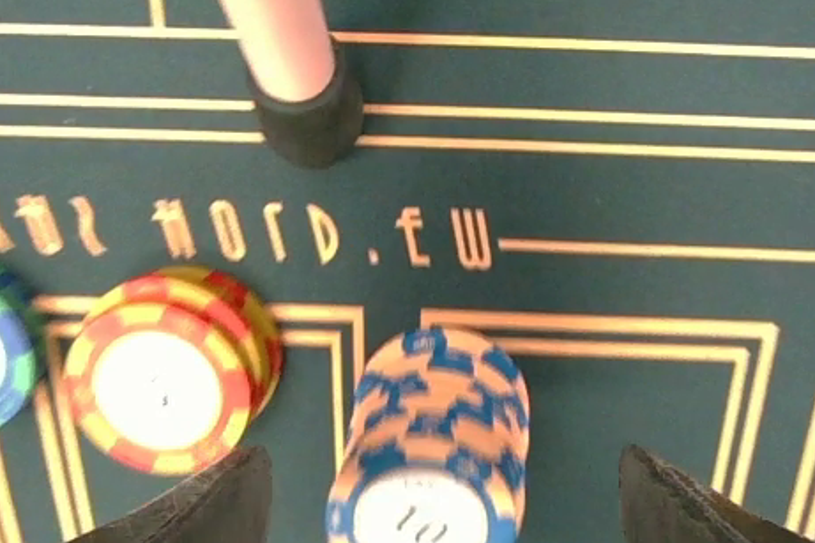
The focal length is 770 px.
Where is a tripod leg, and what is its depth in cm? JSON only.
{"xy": [287, 43], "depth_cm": 11.2}
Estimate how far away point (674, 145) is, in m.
0.15
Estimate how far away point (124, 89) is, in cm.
15.2
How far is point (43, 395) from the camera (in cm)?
18.1
